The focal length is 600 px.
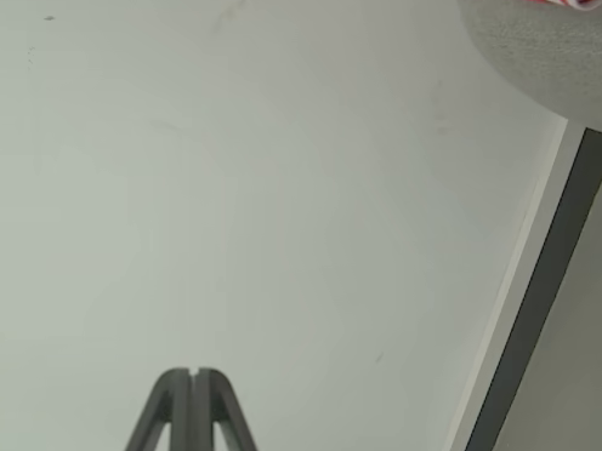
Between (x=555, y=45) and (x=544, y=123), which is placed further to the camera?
(x=544, y=123)

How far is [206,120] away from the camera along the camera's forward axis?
2.001 ft

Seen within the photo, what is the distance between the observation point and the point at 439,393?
0.76m

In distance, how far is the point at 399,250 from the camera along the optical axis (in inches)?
27.22

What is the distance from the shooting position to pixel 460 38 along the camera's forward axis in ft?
2.11

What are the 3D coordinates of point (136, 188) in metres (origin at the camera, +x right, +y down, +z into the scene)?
(-0.171, -0.040, 0.612)

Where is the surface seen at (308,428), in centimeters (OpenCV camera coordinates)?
(1.2, 25.8, 73.3)

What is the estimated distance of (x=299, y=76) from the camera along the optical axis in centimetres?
61.9

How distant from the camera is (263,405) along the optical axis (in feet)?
2.32

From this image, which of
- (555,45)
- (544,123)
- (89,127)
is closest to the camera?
(555,45)

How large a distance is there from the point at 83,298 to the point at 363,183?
12.96 inches

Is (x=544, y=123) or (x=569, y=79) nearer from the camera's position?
(x=569, y=79)

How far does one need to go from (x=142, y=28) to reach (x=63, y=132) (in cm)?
12.3

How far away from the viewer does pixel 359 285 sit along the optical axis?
2.273ft

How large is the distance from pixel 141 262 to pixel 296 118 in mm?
219

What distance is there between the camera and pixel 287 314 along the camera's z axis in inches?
26.92

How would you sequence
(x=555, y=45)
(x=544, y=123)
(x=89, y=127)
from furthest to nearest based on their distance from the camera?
(x=544, y=123), (x=89, y=127), (x=555, y=45)

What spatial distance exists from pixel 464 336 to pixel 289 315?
0.22 meters

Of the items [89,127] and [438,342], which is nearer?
[89,127]

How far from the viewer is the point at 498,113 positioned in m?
0.67

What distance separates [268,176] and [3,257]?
0.30 meters

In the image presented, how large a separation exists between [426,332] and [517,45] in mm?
443

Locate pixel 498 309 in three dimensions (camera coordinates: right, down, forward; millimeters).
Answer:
(231, 103, 740)
